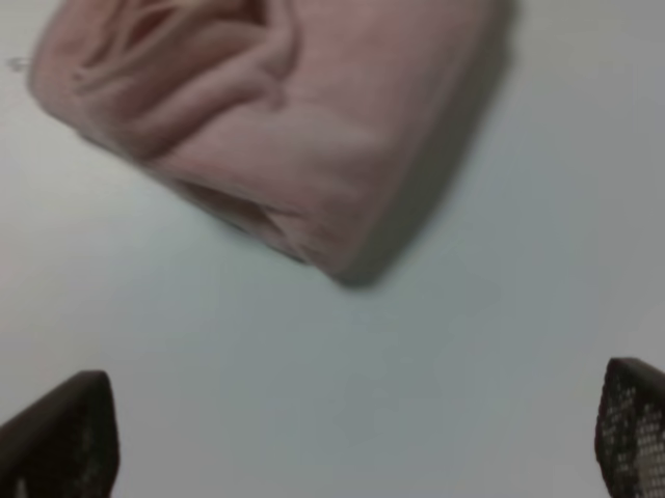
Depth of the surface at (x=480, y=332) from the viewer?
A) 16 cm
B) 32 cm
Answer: B)
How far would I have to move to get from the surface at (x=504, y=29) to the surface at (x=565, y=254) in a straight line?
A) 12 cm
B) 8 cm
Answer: A)
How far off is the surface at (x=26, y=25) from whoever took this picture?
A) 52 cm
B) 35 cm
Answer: B)
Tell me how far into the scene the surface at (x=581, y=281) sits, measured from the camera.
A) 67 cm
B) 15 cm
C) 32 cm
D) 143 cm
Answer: C)
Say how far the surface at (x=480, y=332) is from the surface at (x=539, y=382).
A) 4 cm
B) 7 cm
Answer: A)
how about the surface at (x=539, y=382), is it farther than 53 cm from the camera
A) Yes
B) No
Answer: B)
